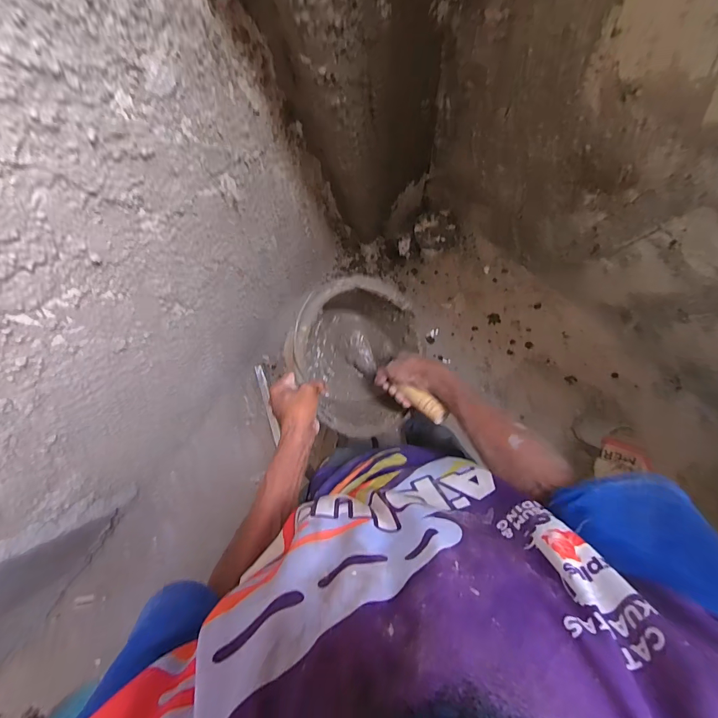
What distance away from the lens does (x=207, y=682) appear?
204 mm

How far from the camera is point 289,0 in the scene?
1.332 feet

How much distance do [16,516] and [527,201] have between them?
135.9cm

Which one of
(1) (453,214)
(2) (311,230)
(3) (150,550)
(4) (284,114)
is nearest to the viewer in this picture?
(4) (284,114)

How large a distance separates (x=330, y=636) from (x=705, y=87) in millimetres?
681

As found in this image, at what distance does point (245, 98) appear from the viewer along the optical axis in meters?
0.568

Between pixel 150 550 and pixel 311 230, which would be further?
pixel 150 550

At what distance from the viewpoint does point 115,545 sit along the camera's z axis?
145.3cm

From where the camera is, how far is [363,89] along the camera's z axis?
1.920 feet

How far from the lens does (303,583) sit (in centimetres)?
25.6

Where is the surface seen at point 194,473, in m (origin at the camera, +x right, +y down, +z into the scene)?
(-0.618, 0.430, 1.453)

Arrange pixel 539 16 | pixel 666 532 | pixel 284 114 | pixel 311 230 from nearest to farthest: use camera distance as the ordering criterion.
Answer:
1. pixel 666 532
2. pixel 539 16
3. pixel 284 114
4. pixel 311 230

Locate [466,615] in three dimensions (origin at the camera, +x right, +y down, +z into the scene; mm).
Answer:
(59, 141, 212)

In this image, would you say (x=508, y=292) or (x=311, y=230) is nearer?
(x=311, y=230)

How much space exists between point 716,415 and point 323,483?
4.355ft

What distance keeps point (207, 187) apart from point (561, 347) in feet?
3.936

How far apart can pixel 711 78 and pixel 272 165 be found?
63.7 cm

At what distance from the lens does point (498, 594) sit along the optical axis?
8.83 inches

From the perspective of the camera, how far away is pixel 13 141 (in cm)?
37.7

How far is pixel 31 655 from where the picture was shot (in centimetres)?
151.2

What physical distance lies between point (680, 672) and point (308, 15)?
2.001 ft

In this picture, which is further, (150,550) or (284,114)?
(150,550)

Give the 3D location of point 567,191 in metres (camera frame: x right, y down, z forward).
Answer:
(0.432, -0.348, 0.799)
